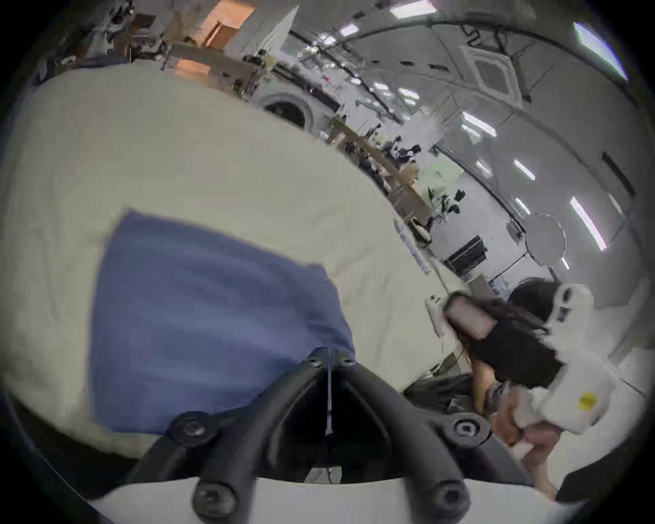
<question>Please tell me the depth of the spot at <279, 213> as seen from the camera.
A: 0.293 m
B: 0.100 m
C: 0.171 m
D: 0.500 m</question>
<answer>A: 0.293 m</answer>
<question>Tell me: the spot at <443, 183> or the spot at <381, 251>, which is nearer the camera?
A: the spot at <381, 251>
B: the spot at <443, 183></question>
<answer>A: the spot at <381, 251></answer>
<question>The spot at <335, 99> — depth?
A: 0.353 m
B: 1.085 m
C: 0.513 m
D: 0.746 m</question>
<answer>B: 1.085 m</answer>
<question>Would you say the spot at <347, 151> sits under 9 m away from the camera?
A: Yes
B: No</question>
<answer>A: Yes</answer>
